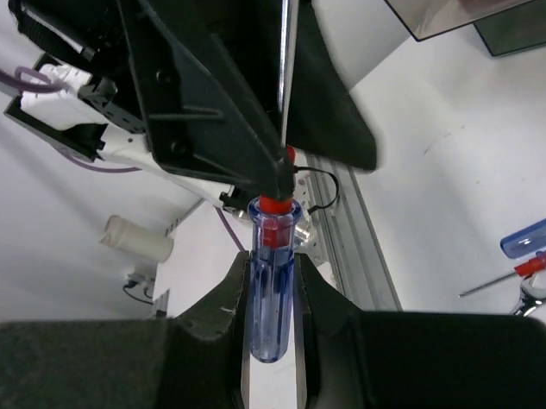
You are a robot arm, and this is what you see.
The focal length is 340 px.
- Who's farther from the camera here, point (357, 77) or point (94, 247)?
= point (94, 247)
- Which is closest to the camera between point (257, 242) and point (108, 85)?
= point (257, 242)
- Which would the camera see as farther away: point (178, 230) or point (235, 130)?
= point (178, 230)
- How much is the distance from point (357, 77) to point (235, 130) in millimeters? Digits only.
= 683
